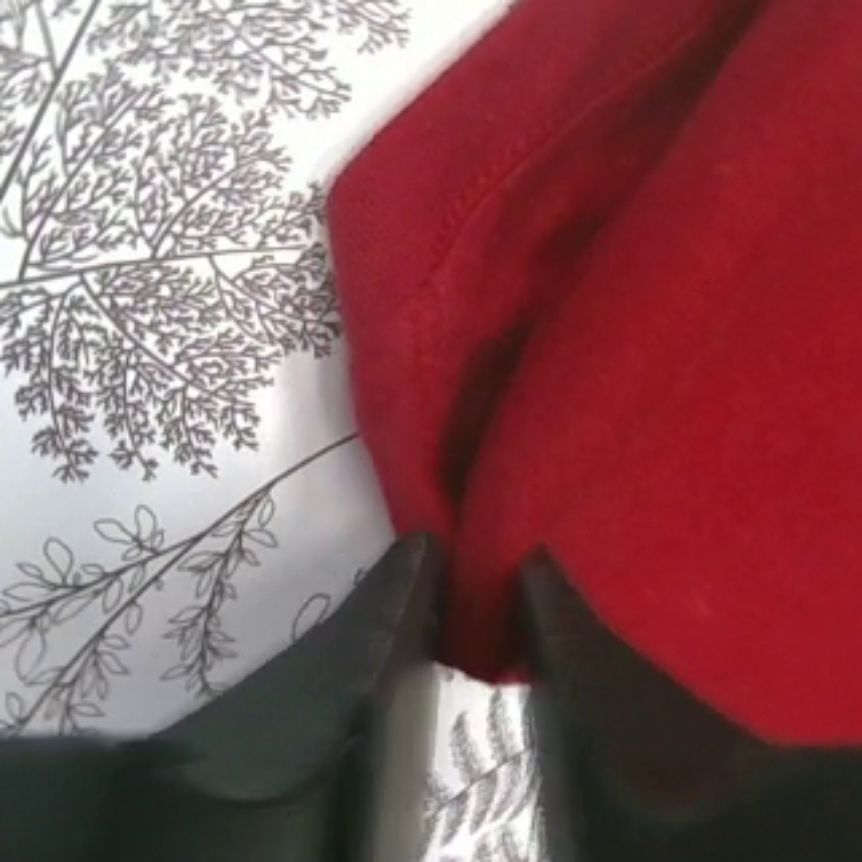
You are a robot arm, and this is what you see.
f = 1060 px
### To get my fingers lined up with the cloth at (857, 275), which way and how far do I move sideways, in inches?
right: 2.6

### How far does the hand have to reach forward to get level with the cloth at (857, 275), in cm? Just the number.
5.8

